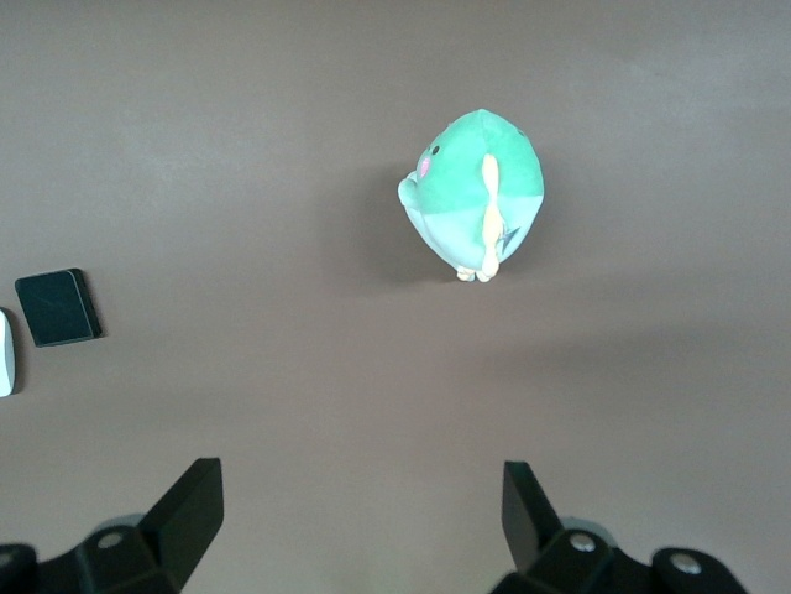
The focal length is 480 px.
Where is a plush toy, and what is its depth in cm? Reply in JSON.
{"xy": [471, 197], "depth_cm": 36.5}
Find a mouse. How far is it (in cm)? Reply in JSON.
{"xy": [6, 343], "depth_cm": 56.3}
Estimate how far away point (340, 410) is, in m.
0.592
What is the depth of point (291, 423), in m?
0.596
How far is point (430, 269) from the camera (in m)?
0.556
